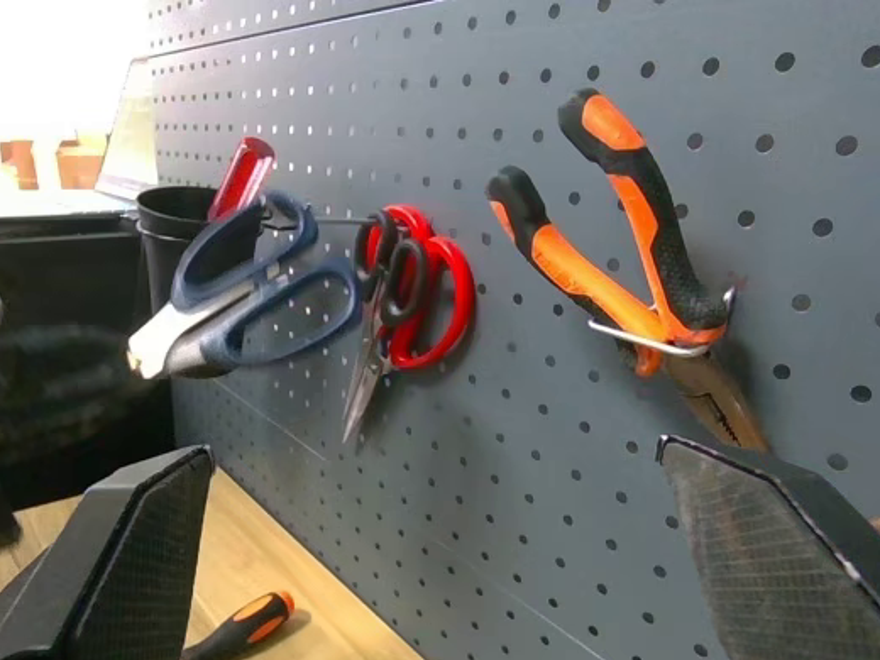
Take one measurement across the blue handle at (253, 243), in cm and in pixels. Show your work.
Physical size: about 7.2 cm
Edges: (171, 291), (310, 211)
Apparent size = sqrt((310 - 171)^2 + (291 - 211)^2) = 160 px
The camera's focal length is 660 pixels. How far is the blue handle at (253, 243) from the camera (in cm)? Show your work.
Depth = focal length * physical size / apparent size = 660 * 7.2 / 160 = 29.7 cm
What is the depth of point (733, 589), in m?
0.087
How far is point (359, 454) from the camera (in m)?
0.456
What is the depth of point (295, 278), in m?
0.286
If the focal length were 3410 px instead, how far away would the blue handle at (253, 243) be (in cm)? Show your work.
Depth = focal length * physical size / apparent size = 3410 * 7.2 / 160 = 153.4 cm
